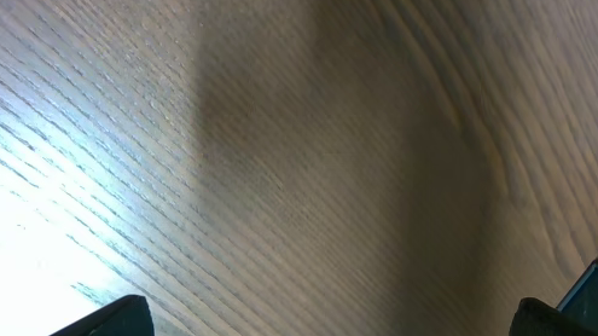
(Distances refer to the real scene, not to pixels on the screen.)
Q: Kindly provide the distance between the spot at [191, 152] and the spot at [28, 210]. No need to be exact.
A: Roughly 71 mm.
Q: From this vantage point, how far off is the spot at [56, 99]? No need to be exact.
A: Roughly 169 mm.
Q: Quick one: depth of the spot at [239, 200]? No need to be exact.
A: Roughly 199 mm.
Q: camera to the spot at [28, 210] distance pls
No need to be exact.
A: Roughly 174 mm.
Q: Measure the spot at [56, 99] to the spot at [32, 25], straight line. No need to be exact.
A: Roughly 29 mm.
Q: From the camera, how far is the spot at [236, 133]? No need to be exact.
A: Roughly 192 mm.
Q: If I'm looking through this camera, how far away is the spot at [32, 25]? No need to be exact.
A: Roughly 162 mm.
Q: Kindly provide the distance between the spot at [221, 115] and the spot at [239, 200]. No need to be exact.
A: Roughly 42 mm.
